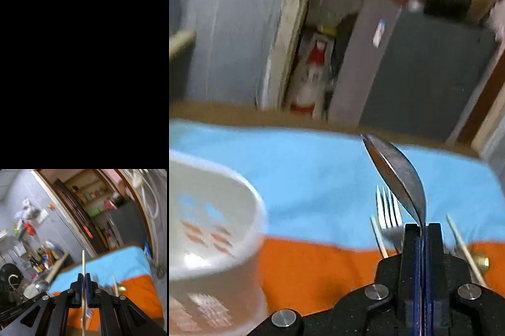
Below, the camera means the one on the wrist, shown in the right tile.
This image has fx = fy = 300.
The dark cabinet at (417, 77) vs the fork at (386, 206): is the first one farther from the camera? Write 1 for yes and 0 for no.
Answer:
1
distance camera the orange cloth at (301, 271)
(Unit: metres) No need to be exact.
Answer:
0.25 metres
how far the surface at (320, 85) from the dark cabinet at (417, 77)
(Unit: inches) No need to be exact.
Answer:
28 inches
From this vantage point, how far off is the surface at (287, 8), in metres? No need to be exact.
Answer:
0.62 metres
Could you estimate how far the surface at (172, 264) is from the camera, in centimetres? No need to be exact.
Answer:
20 centimetres
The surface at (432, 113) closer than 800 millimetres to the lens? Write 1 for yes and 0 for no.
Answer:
0
